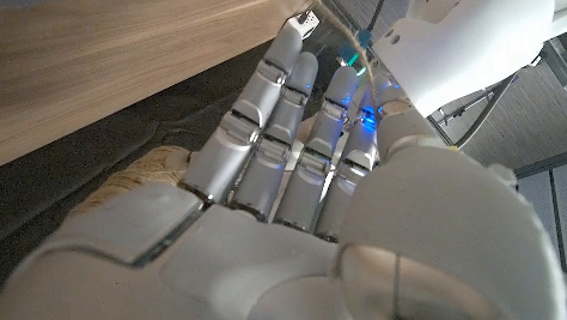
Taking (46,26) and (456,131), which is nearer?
(46,26)

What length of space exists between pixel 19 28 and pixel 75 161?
0.23 meters

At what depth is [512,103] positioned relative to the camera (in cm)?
167.5

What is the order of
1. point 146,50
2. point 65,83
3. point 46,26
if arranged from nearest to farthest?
point 46,26, point 65,83, point 146,50

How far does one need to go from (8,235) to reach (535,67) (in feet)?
7.61

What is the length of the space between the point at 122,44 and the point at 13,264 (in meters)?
0.32

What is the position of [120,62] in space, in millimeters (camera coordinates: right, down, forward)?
(-248, -137, 432)

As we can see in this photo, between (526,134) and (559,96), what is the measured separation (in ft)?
0.94

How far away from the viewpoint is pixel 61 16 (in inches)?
12.20

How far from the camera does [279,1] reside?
26.40 inches

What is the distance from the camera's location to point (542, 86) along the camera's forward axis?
5.052 feet

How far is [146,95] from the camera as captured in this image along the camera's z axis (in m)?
0.56

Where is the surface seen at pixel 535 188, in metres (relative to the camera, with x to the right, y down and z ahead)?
(1.693, 0.179, 1.649)

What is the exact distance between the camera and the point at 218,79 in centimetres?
67.8

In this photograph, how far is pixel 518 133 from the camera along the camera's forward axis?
174.0 centimetres

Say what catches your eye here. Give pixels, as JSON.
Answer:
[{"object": "twine", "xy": [327, 11]}, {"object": "spool", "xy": [139, 181]}]

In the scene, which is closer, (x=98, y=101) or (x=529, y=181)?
(x=98, y=101)

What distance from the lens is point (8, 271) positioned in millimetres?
392
